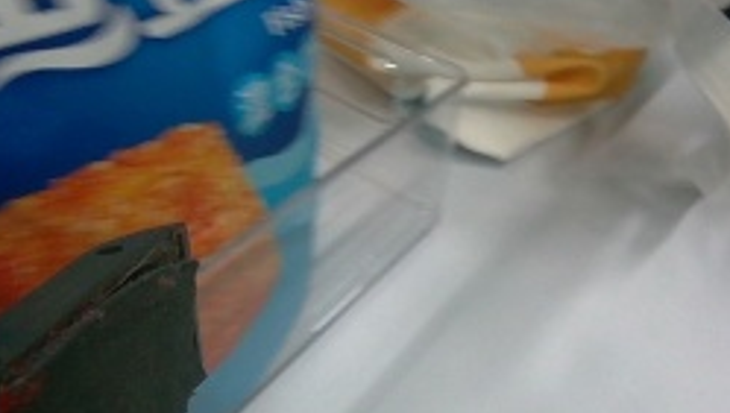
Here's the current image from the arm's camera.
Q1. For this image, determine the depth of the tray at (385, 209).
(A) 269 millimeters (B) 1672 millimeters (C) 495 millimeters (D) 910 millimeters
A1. A

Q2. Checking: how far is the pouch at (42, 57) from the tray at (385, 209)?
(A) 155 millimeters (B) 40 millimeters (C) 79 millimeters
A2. A

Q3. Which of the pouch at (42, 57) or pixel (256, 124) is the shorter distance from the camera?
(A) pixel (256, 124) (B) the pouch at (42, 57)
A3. B

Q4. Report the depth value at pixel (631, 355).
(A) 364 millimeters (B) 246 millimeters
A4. B

